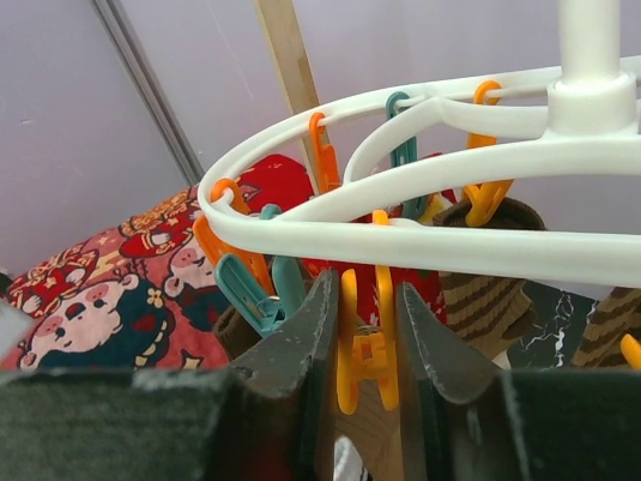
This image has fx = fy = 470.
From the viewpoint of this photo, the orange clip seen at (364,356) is 14.0 cm away.
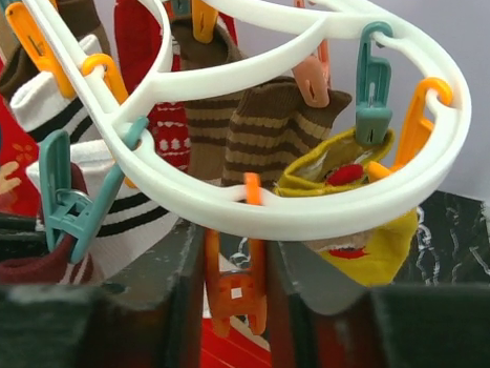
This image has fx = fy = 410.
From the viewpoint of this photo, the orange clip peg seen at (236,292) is 12.1 cm away.
